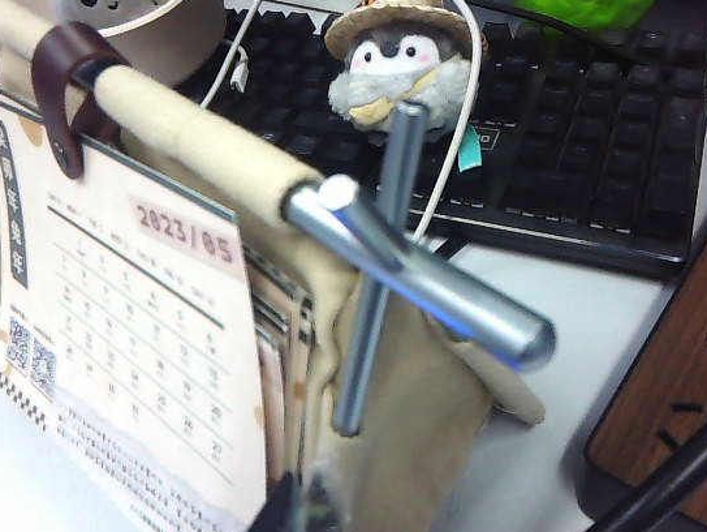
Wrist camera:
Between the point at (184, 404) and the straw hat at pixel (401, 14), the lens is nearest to the point at (184, 404).
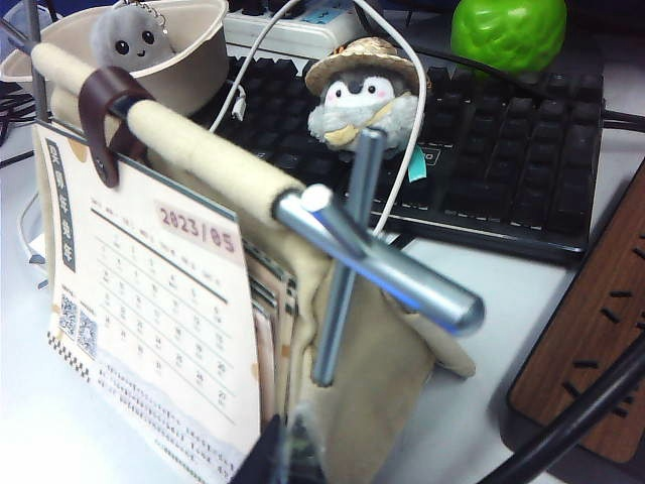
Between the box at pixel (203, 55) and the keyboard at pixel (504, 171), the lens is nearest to the keyboard.
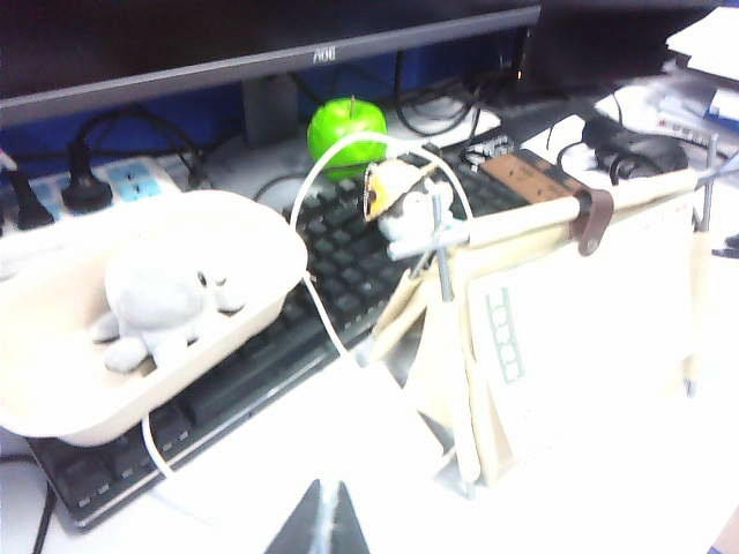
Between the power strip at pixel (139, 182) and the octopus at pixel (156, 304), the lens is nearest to the octopus.
